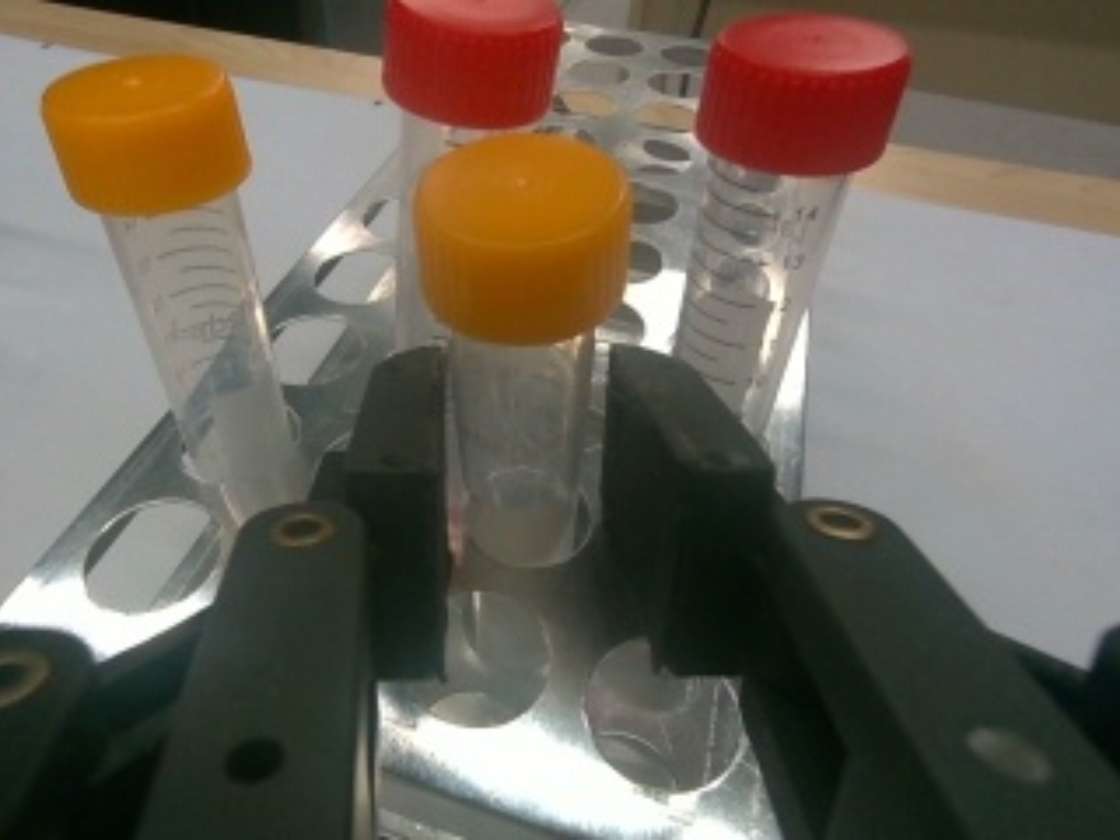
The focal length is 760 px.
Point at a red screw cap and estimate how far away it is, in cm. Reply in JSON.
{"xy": [810, 71], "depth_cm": 7.7}
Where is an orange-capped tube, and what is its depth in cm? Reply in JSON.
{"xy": [519, 197], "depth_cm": 6.3}
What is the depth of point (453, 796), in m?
0.09
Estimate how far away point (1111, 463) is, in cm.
22.4
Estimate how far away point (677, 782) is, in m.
0.09
